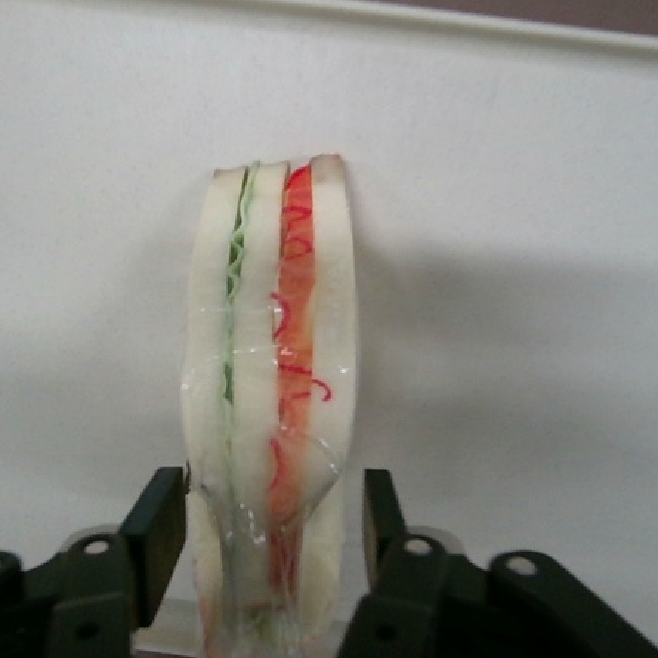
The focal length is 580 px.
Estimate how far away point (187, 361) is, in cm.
15.5
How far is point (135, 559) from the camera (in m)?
0.119
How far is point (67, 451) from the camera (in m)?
0.239
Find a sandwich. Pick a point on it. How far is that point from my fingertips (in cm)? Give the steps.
Where the fingertips would meet: at (276, 494), depth: about 16.3 cm
Sandwich: at (274, 391), depth: about 14.8 cm
Forward = object depth - fingertip depth = 14.8 - 16.3 = -1.5 cm
Right of the fingertips: about 0.1 cm
Down from the fingertips: about -3.2 cm
Straight-line distance = sqrt(forward^2 + right^2 + down^2) = sqrt((-1.5)^2 + 0.1^2 + (-3.2)^2) = 3.5 cm
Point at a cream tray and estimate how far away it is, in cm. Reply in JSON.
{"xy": [583, 246], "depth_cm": 20.5}
